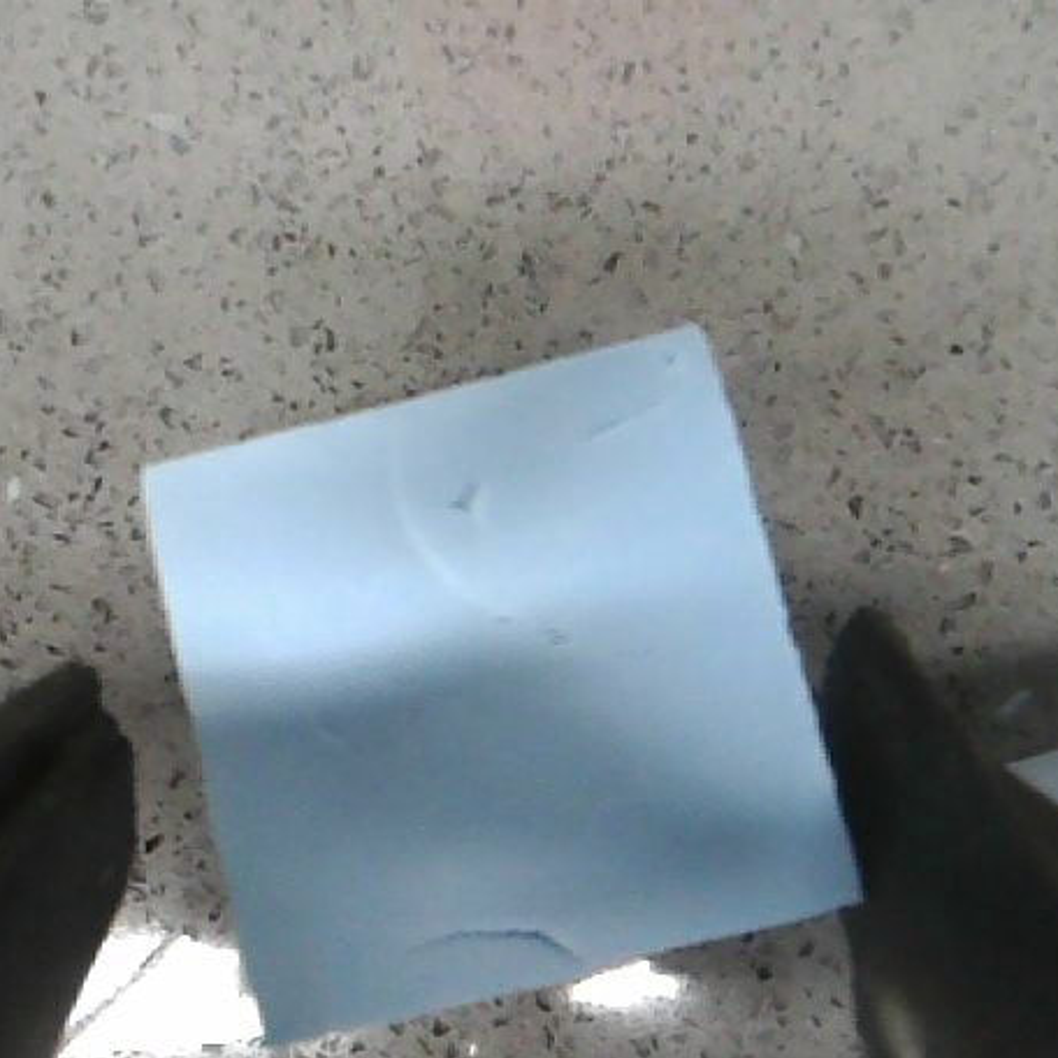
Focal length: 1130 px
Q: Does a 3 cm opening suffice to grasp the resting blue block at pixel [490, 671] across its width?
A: no
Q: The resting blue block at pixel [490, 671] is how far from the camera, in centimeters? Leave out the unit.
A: 11.1
